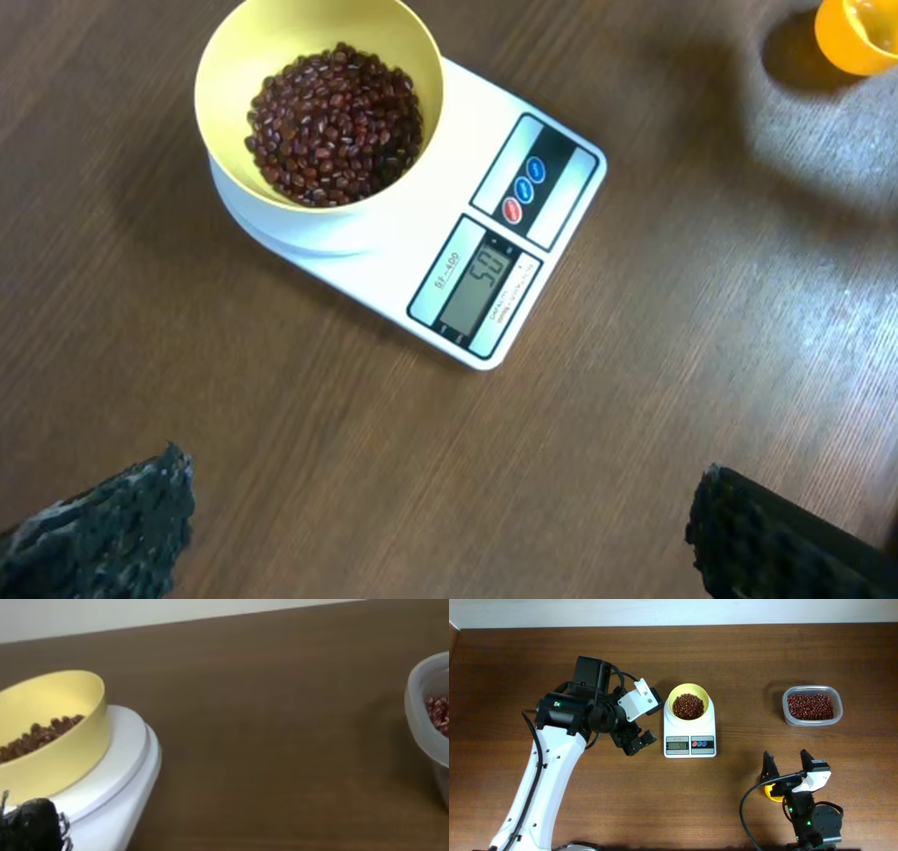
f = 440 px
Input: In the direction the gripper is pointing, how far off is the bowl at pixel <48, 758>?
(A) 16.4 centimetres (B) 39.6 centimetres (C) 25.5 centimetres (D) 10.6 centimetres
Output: (A) 16.4 centimetres
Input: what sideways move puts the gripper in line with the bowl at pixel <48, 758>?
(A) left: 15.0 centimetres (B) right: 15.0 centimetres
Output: (A) left: 15.0 centimetres
